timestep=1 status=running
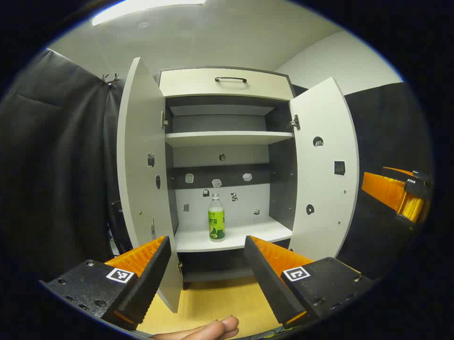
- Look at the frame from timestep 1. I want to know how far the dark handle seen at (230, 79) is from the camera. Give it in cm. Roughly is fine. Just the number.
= 45
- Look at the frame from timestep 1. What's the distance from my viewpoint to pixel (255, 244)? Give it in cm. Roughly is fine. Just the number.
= 13
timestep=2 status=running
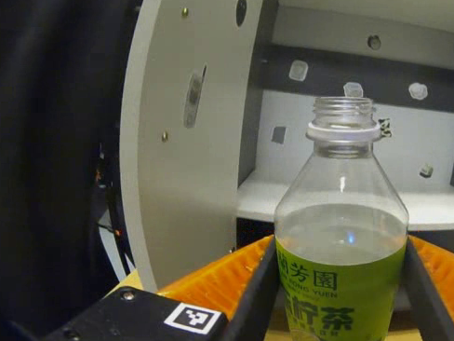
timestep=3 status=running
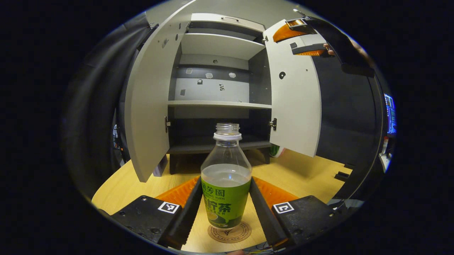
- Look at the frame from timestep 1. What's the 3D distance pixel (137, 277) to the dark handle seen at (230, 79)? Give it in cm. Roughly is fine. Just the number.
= 60
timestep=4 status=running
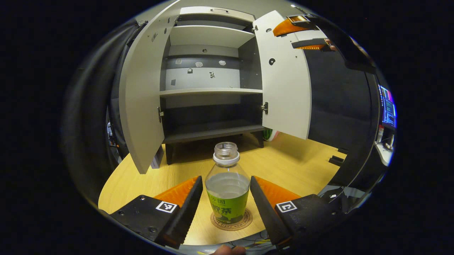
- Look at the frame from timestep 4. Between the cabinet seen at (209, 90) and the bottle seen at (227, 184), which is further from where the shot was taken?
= cabinet
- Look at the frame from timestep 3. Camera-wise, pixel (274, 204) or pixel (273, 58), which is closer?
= pixel (274, 204)
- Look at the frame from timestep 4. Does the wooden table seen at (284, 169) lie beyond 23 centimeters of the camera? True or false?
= true
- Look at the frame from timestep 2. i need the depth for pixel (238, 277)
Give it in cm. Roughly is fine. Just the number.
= 12
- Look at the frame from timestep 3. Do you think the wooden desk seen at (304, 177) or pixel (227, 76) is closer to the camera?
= wooden desk seen at (304, 177)
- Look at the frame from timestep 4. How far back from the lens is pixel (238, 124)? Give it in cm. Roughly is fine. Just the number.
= 61
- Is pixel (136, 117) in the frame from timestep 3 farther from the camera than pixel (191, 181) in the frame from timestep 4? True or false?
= true
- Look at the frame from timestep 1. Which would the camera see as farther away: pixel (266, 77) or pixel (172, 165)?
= pixel (172, 165)
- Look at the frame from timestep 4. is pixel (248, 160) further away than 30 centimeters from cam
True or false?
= true
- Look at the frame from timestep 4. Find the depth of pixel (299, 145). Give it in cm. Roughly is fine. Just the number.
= 56
